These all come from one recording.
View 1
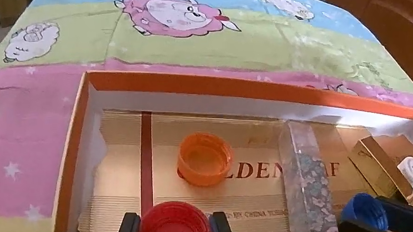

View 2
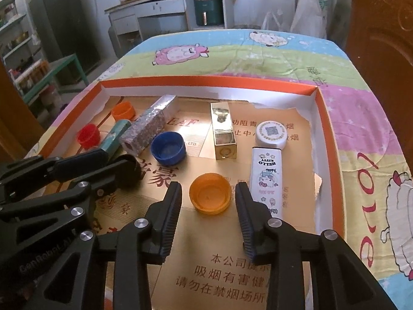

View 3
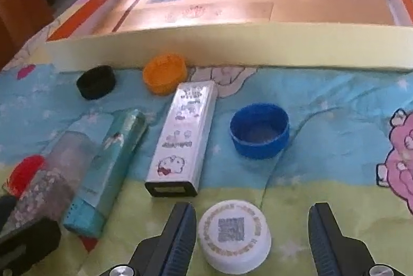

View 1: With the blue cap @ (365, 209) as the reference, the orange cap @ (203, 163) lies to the left in the picture.
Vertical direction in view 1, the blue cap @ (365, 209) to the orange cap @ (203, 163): up.
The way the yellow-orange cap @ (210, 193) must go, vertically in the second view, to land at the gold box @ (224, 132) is up.
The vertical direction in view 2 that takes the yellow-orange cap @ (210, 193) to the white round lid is up.
